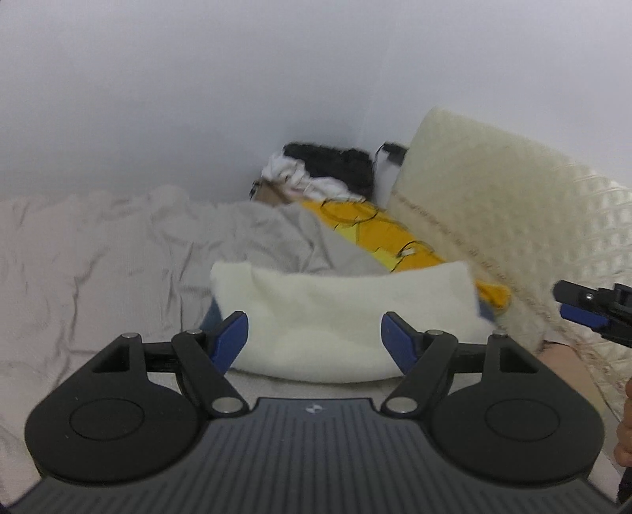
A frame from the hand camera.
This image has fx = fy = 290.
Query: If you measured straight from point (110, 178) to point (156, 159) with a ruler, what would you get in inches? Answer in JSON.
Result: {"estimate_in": 9.0}
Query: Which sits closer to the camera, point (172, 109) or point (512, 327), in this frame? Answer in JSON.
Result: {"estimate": "point (512, 327)"}
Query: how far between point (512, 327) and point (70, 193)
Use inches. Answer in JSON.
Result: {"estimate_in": 64.4}
